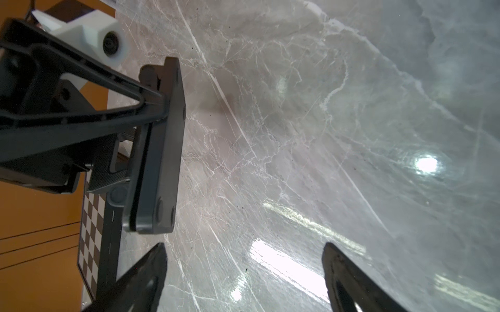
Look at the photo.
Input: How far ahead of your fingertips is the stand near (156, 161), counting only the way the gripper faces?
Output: About 1 inch.
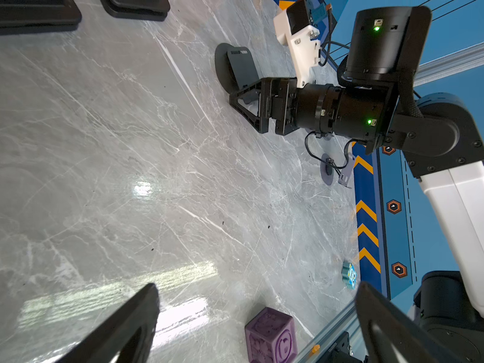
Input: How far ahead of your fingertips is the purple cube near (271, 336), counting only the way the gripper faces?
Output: About 4 inches.
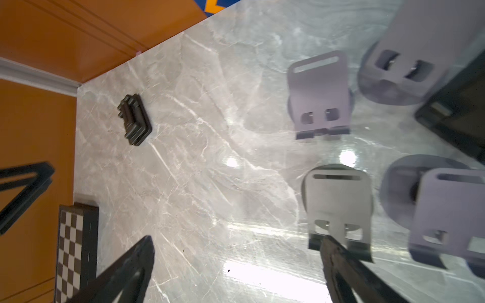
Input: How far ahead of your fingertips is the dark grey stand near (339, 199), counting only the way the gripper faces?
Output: About 3 inches.
